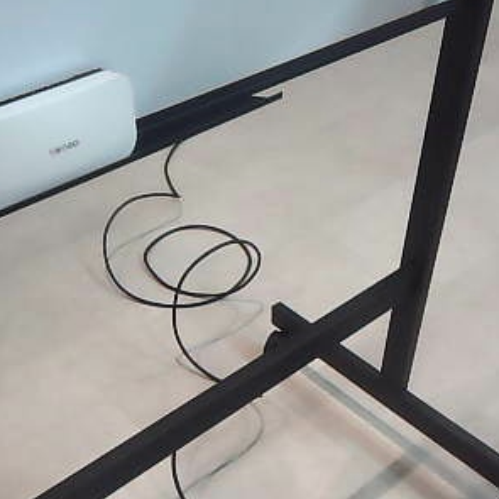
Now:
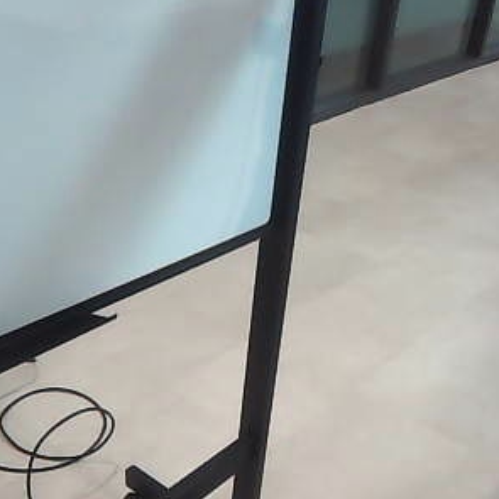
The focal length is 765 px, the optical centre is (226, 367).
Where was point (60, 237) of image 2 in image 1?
out of view
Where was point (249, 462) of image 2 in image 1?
[411, 294]
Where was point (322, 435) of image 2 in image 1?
[485, 281]
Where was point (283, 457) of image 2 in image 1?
[440, 303]
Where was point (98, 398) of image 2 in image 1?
[244, 236]
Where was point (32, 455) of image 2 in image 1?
[177, 291]
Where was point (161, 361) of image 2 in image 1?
[310, 199]
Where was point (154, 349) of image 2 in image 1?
[303, 187]
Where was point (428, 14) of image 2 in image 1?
out of view
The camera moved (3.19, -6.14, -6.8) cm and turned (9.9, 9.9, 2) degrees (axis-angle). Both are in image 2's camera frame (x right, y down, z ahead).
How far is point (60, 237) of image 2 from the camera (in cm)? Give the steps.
Same point in image 1: out of view, so can't triangulate
Estimated depth ≈ 66.0 cm
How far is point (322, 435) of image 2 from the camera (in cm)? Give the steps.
Same point in image 1: (485, 281)
Lens distortion: small
With the camera's turn undone = (485, 281) rotated by (-9.9, -9.9, -2) degrees = (343, 408)
Shift in y = 408 - 435 = -27 px
Pixels from centre = 408 - 367 = 41 px
Depth = (focal length · move down - pixels from centre · move ahead) / shift = (765 · (-6.14) - 41 · (-6.8)) / (-27) = (-4697.1 - (-278.8)) / (-27) = -4418.3 / (-27) = 163.6 cm
